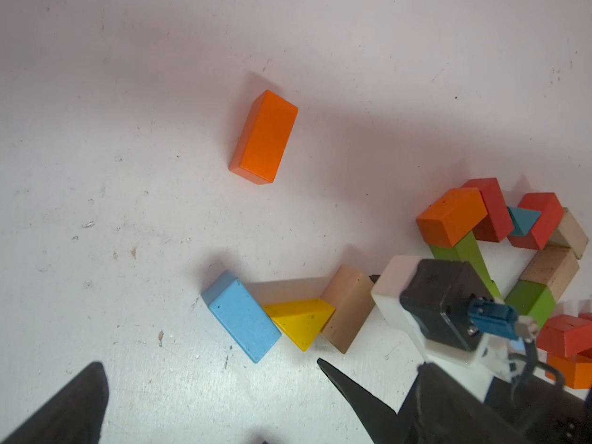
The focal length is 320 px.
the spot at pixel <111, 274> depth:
21.5 centimeters
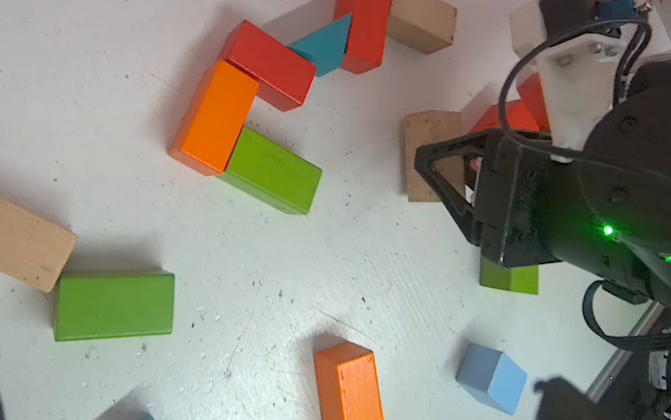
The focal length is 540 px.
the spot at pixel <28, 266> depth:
25.5 centimeters
